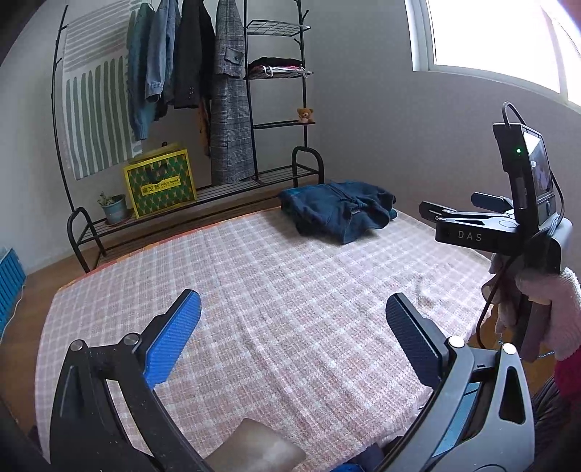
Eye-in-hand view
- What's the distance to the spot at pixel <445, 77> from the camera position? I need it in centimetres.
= 65.9
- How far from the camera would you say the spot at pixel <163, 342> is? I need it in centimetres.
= 7.0
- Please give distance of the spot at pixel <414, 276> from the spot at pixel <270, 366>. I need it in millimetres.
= 322
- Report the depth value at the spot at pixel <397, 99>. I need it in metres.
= 0.948
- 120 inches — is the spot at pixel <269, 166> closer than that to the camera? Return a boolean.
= True
